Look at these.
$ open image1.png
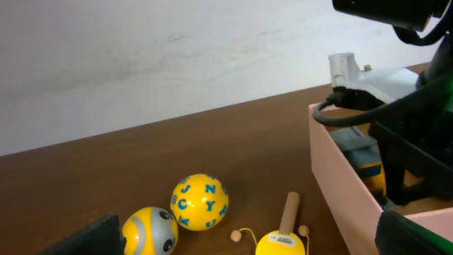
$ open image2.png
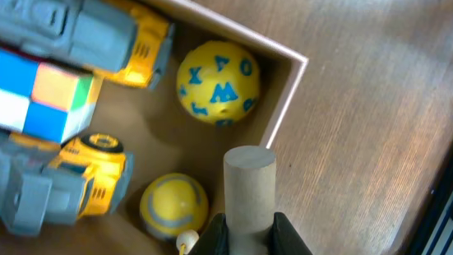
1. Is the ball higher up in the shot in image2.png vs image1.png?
yes
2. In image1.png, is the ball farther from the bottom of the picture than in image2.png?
no
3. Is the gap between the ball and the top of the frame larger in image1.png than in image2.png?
yes
